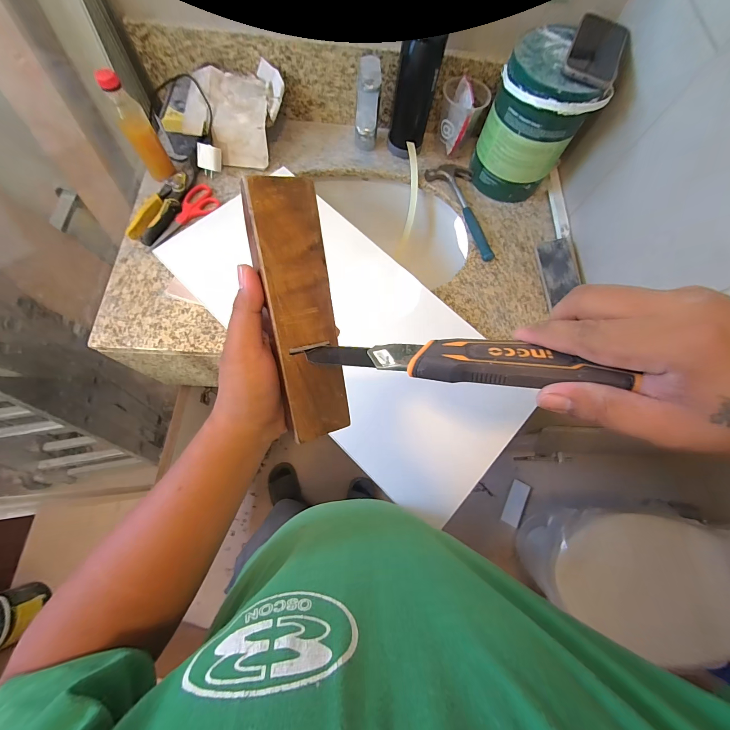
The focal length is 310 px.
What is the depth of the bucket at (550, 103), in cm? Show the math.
Opposite edges: (575, 34), (470, 162)
Actual size across the line of sight ≈ 32.5 cm
Size in the image = √((575 - 470)² + (162 - 34)²) = 166 px
Depth = focal length · actual size / size in the image = 310 · 32.5 / 166 = 60.7 cm
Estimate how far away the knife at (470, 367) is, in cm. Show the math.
Opposite edges: (303, 350), (640, 375)
Actual size across the line of sight ≈ 22.7 cm
Size in the image = √((640 - 303)² + (375 - 350)²) = 338 px
Depth = focal length · actual size / size in the image = 310 · 22.7 / 338 = 20.8 cm
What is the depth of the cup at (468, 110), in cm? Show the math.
Opposite edges: (487, 86), (445, 153)
Actual size across the line of sight ≈ 17.2 cm
Size in the image = √((487 - 445)² + (153 - 86)²) = 79 px
Depth = focal length · actual size / size in the image = 310 · 17.2 / 79 = 67.5 cm
